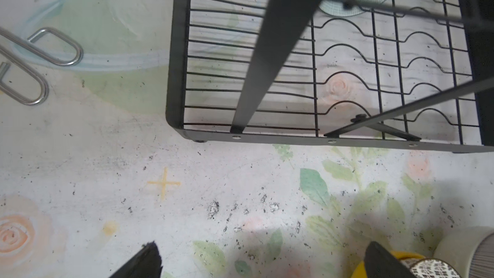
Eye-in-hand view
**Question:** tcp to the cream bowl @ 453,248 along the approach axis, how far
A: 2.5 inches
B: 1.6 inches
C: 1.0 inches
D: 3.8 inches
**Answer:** D: 3.8 inches

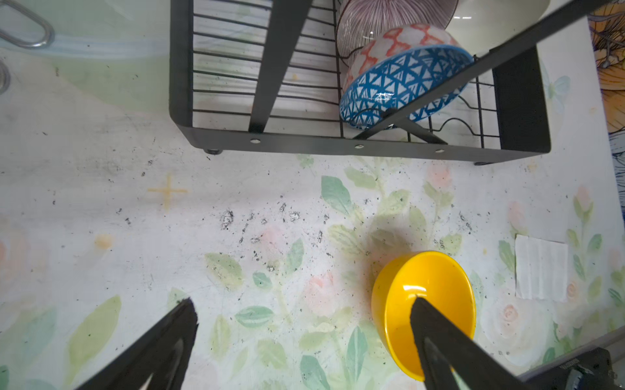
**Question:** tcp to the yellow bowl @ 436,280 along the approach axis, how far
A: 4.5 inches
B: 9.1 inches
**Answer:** A: 4.5 inches

